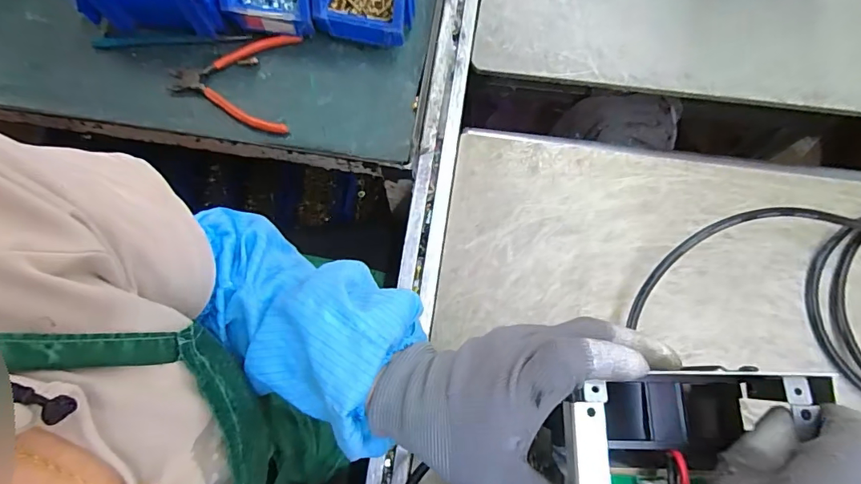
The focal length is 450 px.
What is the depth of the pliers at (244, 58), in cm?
49.9
